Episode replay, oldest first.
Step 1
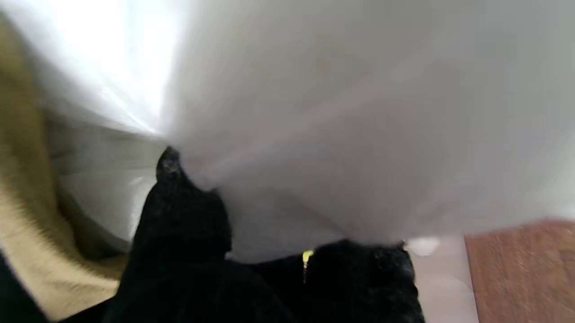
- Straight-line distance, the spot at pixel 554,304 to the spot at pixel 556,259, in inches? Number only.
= 2.1
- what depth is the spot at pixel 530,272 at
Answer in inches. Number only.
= 12.1
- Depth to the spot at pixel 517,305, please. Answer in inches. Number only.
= 12.0
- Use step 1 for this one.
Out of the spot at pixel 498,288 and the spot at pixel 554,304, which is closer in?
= spot at pixel 554,304
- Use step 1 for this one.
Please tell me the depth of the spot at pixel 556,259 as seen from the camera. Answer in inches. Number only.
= 11.5
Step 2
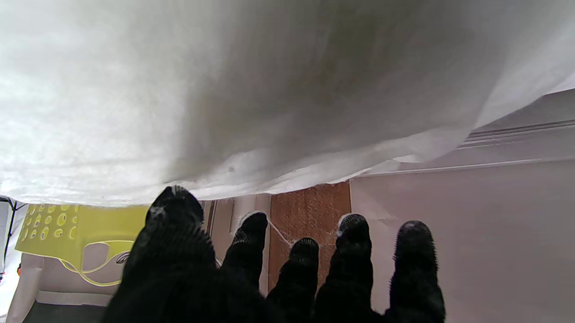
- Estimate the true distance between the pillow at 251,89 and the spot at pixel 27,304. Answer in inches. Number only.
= 41.6
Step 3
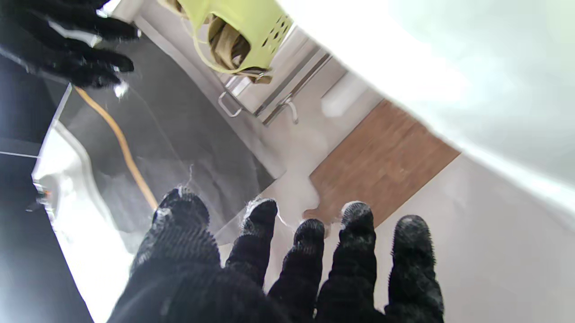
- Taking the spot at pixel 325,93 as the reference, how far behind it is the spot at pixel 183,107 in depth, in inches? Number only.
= 7.7
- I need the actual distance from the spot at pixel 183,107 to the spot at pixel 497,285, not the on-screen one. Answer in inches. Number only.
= 30.8
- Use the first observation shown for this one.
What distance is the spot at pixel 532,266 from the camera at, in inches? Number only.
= 12.1
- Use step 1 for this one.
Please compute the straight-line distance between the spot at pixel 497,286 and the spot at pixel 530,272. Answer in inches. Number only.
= 1.7
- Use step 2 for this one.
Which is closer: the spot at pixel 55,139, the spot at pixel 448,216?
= spot at pixel 55,139
